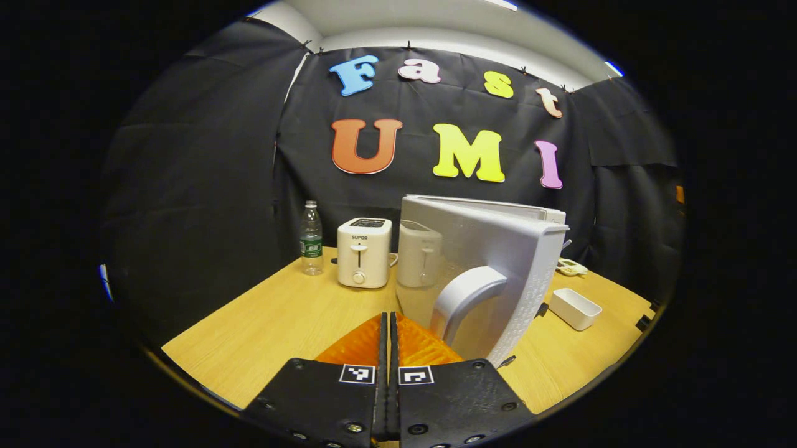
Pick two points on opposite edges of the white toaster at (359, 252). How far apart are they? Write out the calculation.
Physical size ≈ 11.2 cm
Edge pixels: (338, 251), (389, 254)
Size in pixels = sqrt((389 - 338)^2 + (254 - 251)^2) = 51 px
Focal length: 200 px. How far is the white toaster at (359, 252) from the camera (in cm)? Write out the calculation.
Distance = focal length * physical size / size in pixels = 200 * 11.2 / 51 = 43.9 cm
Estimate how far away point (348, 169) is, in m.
0.767
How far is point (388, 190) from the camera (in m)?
0.787
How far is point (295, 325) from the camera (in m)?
0.265
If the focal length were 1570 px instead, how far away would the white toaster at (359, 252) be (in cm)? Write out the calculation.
Distance = focal length * physical size / size in pixels = 1570 * 11.2 / 51 = 344.8 cm
